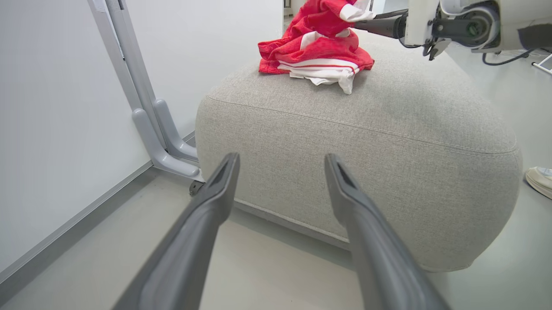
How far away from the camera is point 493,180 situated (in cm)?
25.0

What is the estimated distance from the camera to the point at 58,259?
17.75 inches

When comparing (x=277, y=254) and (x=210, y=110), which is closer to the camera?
(x=210, y=110)

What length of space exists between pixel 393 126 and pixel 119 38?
0.593m

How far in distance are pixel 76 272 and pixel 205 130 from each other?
41.6 centimetres

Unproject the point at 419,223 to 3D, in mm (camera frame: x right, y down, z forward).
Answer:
(200, 95, 295)

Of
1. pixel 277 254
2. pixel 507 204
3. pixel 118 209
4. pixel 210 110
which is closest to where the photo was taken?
pixel 507 204

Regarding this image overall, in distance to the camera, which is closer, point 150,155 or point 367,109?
point 367,109

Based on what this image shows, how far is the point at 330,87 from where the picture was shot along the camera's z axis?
34.5cm

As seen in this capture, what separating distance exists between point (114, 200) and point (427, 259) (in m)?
0.735

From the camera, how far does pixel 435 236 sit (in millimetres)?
296

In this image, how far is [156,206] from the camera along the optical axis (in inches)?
22.86

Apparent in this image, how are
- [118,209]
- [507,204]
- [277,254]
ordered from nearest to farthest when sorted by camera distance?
1. [507,204]
2. [277,254]
3. [118,209]

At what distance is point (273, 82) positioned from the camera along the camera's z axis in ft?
1.236

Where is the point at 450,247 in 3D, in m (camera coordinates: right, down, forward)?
(0.250, 0.133, 0.299)

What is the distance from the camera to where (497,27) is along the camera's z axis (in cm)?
19.0

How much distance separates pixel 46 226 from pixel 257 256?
443 millimetres

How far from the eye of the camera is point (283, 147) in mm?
332

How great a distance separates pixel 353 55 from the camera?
328 millimetres

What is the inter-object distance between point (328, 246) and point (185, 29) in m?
0.705

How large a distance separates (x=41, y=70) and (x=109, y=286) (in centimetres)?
42.8

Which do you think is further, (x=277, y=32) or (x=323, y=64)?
(x=277, y=32)

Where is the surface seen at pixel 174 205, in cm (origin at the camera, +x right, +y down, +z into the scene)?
(-27.5, 13.9, 58.1)
